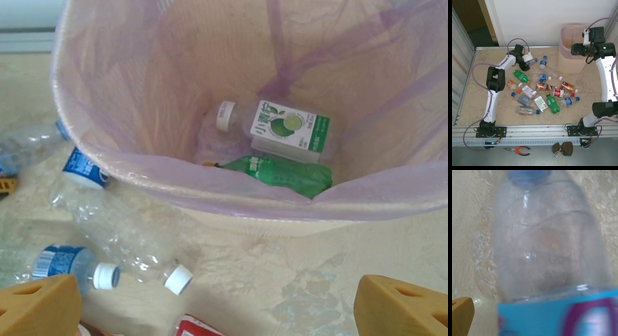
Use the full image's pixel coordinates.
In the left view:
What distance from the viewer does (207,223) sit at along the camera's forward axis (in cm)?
43.6

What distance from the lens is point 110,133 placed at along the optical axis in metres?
0.188

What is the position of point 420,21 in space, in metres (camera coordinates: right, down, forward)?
(0.156, -0.117, 0.267)

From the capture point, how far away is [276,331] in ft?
1.302

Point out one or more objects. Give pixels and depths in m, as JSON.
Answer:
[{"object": "green label", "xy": [286, 129], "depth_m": 0.427}]

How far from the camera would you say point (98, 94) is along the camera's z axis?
0.666 feet

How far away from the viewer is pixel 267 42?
1.262ft

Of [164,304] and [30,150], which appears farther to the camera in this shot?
[30,150]

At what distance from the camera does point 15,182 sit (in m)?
0.471

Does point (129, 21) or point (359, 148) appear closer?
point (129, 21)

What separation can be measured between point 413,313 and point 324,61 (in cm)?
36.7

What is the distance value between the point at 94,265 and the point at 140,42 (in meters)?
0.271

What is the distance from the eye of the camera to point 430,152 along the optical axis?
0.228 metres

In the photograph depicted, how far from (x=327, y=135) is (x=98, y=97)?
34.1cm

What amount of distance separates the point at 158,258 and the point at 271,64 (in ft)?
0.907

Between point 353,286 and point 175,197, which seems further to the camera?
point 353,286

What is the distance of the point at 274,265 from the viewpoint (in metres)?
0.421

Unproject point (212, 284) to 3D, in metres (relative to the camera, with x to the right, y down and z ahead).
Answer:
(-0.015, 0.147, 0.418)
